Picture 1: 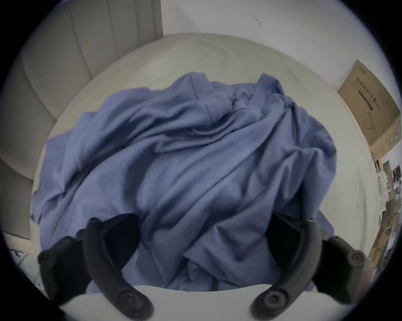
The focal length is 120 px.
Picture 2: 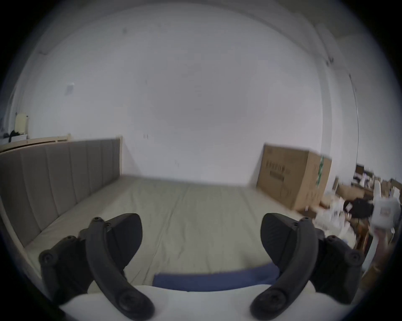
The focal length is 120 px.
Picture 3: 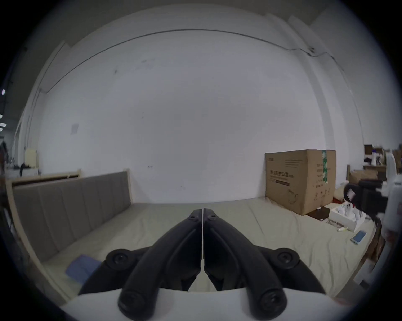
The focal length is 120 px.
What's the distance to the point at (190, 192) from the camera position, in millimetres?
1179 millimeters or so.
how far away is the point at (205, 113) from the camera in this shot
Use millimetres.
That's 1183 millimeters.
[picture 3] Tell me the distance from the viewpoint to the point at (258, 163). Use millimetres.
Roughly 1212 millimeters from the viewpoint.
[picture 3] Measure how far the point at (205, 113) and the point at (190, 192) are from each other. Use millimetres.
They're about 835 millimeters apart.
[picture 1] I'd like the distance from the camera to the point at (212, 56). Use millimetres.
Estimated at 186 millimeters.
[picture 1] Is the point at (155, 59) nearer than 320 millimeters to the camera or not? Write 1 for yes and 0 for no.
1
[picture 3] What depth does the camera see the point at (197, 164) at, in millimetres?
Roughly 1181 millimeters from the viewpoint.
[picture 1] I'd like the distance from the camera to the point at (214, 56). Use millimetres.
Close to 186 millimeters.
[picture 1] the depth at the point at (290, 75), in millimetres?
Its depth is about 193 millimeters.
